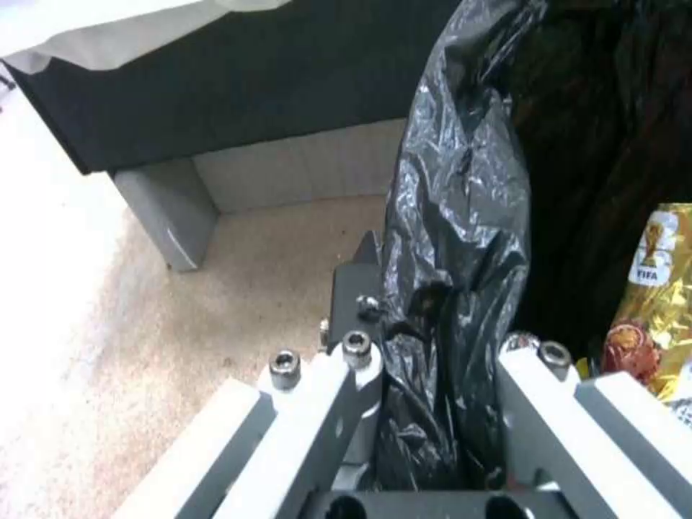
### I need to know if point (189, 282) is closer than 30 centimetres to the camera.
(A) Yes
(B) No
B

### how much further is point (295, 161) than point (151, 413) from the cam
(A) 5.7 centimetres
(B) 11.4 centimetres
(C) 22.6 centimetres
(D) 2.9 centimetres
B

### Judging from the image, how far is point (295, 161) from point (189, 282)?
(A) 37.5 centimetres
(B) 60.4 centimetres
(C) 23.3 centimetres
(D) 97.4 centimetres
C

